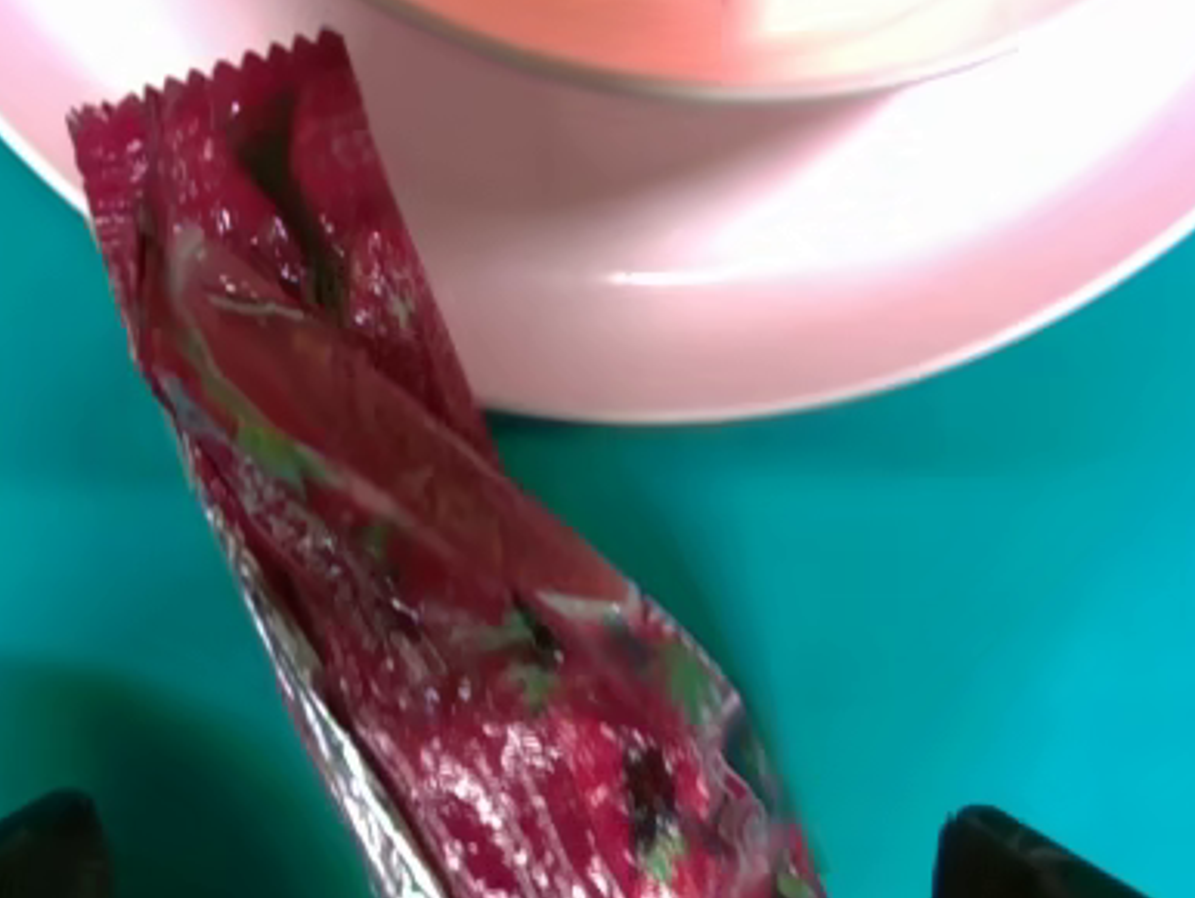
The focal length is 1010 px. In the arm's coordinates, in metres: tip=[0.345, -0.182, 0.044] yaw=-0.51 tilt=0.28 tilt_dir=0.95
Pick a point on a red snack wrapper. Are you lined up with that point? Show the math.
Red snack wrapper: at (462, 614)
Where the gripper would land: (515, 792)
Gap right in the picture ≈ -0.005 m
Gap up in the picture ≈ 0.021 m
Picture right, in the arm's axes = (cos(yaw), sin(yaw)) = (cos(-0.51), sin(-0.51)) = (0.873, -0.488)
Picture up, in the arm's axes = (-sin(yaw), cos(yaw)) = (0.488, 0.873)
Move = gap right * picture right + gap up * picture up = -0.005 * (0.873, -0.488) + 0.021 * (0.488, 0.873) = (0.006, 0.021) m
Goal = tip + move = (0.345, -0.182) + (0.006, 0.021) = (0.351, -0.161) m
Length of the move = sqrt(0.006^2 + 0.021^2) = 0.022 m
Lined up (within 0.02 m)? 0.022 >= 0.02, so no
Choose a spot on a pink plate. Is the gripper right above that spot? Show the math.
Pink plate: at (769, 212)
Where the gripper would land: (515, 792)
Gap right in the picture ≈ 0.031 m
Gap up in the picture ≈ 0.062 m
Picture right, in the arm's axes = (cos(yaw), sin(yaw)) = (cos(-0.51), sin(-0.51)) = (0.873, -0.488)
Picture up, in the arm's axes = (-sin(yaw), cos(yaw)) = (0.488, 0.873)
Move = gap right * picture right + gap up * picture up = 0.031 * (0.873, -0.488) + 0.062 * (0.488, 0.873) = (0.057, 0.039) m
Goal = tip + move = (0.345, -0.182) + (0.057, 0.039) = (0.402, -0.143) m
Length of the move = sqrt(0.057^2 + 0.039^2) = 0.069 m
Lined up (within 0.02 m)? 0.069 >= 0.02, so no
